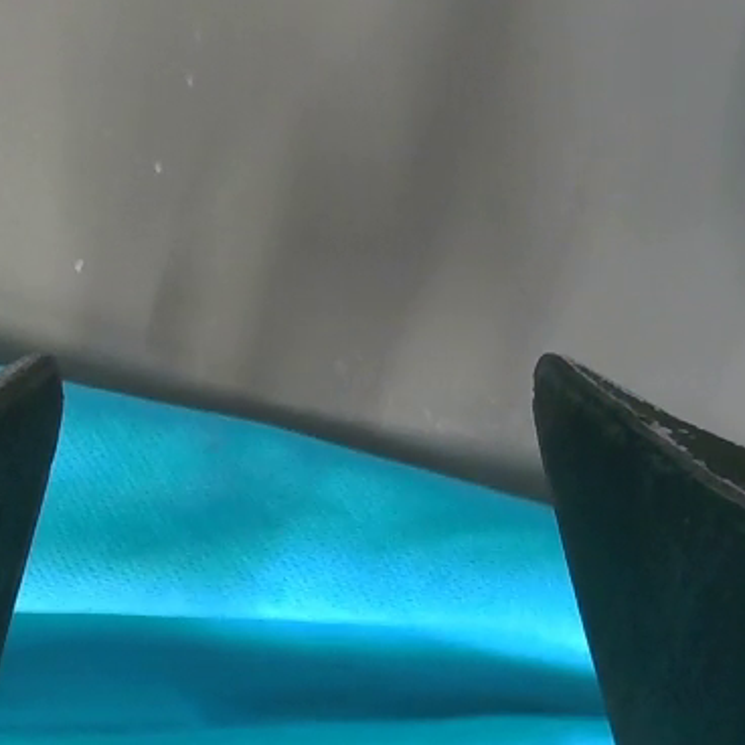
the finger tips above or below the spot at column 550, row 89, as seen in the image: below
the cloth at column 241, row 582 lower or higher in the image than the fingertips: lower
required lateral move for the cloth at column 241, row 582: left
